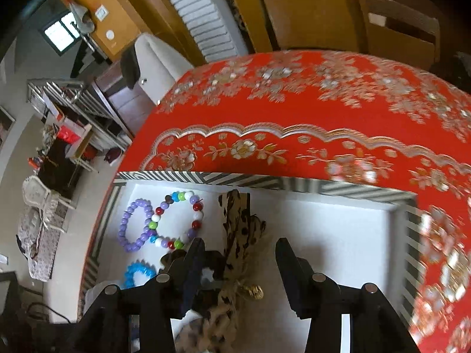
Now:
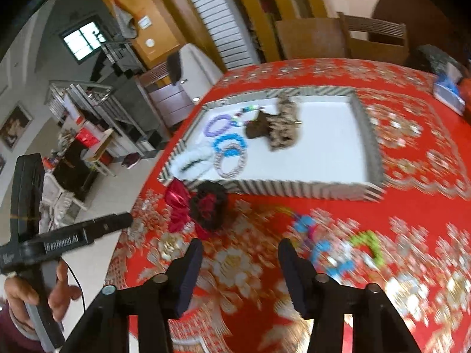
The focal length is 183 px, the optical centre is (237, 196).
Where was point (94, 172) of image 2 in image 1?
[79, 167]
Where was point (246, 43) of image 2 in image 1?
[226, 23]
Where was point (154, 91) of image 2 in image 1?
[112, 94]
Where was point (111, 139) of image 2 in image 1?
[91, 134]
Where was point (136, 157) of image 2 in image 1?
[117, 153]
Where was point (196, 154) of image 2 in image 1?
hidden
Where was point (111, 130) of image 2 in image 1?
[90, 126]
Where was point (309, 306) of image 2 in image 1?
on the gripper
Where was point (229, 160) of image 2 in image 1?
hidden
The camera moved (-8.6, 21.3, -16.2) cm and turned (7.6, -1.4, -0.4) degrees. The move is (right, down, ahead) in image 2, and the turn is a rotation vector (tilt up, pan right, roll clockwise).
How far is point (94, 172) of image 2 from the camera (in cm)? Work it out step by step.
Same point in image 1: (79, 167)
Lens distortion: too large to triangulate
Depth by eye ≈ 245.4 cm
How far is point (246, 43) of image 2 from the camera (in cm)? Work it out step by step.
Same point in image 1: (226, 23)
Lens distortion: too large to triangulate
Depth by eye ≈ 82.7 cm
